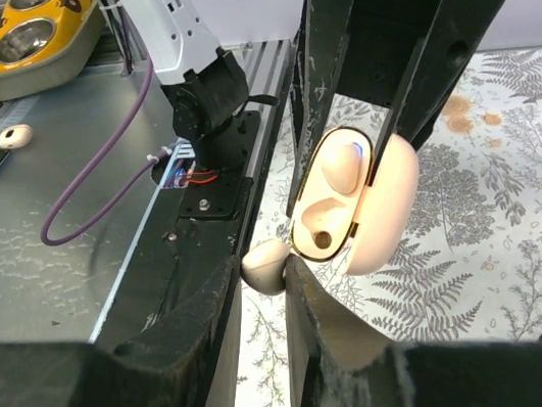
The estimated depth of the charging case @ column 364, row 216 from the camera is 15 cm.
